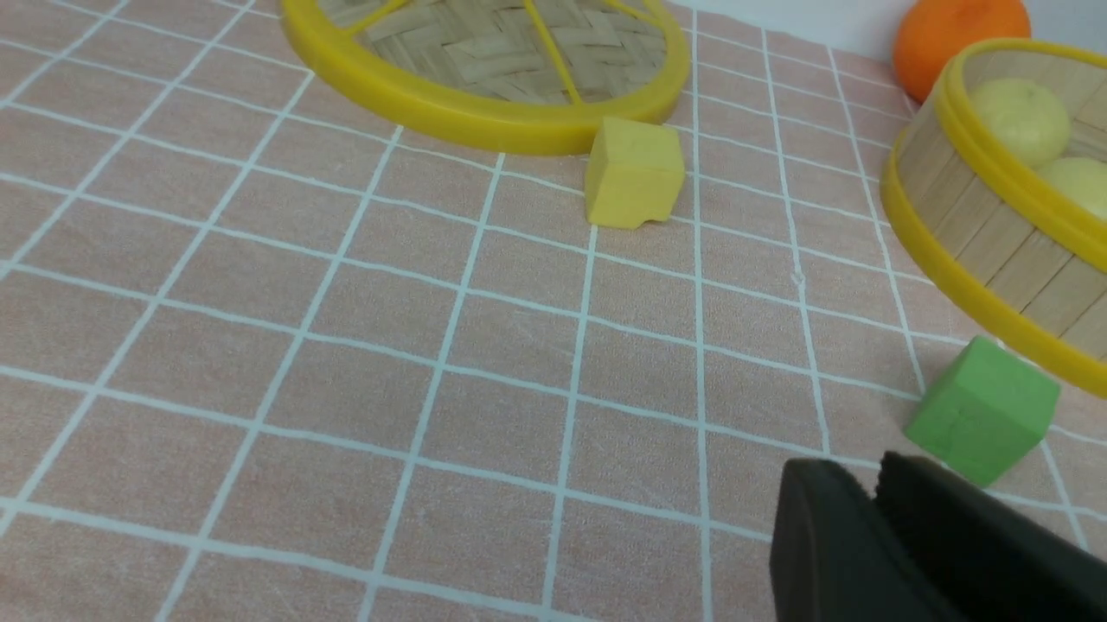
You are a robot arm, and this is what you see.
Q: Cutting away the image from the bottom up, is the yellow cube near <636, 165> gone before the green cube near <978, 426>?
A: no
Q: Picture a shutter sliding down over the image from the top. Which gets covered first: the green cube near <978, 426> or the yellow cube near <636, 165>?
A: the yellow cube
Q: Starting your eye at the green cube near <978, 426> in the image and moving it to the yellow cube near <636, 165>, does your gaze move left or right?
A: left
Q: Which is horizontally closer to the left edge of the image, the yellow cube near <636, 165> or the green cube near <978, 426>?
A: the yellow cube
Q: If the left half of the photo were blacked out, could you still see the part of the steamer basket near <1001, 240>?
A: yes
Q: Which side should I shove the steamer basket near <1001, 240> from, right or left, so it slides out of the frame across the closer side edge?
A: left
